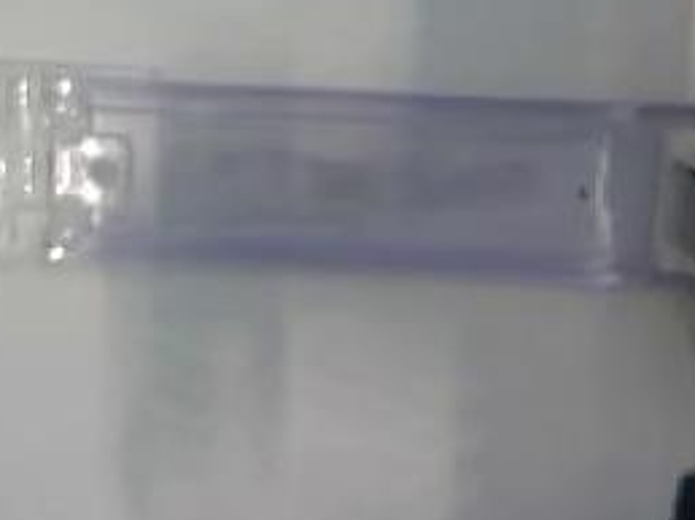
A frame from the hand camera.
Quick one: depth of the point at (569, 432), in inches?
Looks like 10.7 in.
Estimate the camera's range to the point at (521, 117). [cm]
25.8 cm.
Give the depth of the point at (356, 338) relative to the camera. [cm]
About 26.6 cm.
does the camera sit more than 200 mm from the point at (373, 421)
Yes.
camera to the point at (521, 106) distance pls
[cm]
25.8 cm.
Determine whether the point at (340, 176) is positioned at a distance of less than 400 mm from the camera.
Yes.
